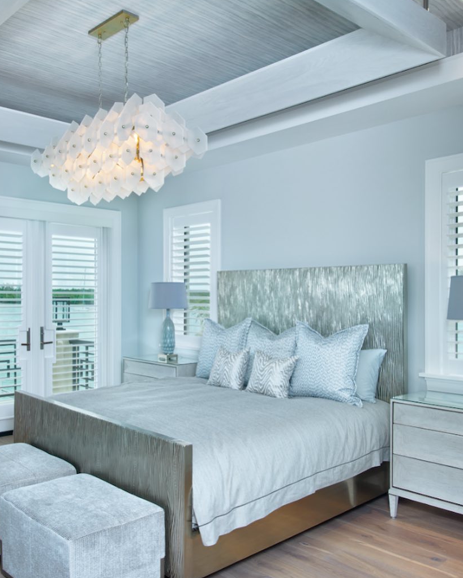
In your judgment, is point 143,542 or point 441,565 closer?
point 143,542

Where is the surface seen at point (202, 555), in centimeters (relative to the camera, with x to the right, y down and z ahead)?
(-13, 119, 242)

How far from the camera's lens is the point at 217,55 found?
3539 millimetres

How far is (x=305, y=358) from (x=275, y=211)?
1459mm

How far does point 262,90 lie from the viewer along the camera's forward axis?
377 centimetres

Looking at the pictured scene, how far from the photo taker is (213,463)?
8.03 ft

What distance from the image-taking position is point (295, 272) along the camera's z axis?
172 inches

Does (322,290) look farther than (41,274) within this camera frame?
No

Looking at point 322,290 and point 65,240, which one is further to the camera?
point 65,240

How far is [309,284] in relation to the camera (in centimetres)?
425

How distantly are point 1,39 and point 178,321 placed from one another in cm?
304

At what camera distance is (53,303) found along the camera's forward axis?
17.6 feet

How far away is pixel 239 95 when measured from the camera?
12.8 feet

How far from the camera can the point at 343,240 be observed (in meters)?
4.17

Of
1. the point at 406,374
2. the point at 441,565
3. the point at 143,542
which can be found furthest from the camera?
the point at 406,374

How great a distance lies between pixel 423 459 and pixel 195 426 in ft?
4.36

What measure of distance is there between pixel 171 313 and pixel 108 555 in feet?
12.0

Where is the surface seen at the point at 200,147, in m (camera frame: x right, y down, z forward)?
(-0.18, -0.79, 3.11)

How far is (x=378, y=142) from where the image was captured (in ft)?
13.0

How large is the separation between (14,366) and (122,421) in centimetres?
262

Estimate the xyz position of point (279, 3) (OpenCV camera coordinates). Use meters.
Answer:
(0.25, -1.48, 2.91)

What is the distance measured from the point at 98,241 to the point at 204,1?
3303mm

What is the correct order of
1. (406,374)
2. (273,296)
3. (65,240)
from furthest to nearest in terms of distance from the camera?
1. (65,240)
2. (273,296)
3. (406,374)
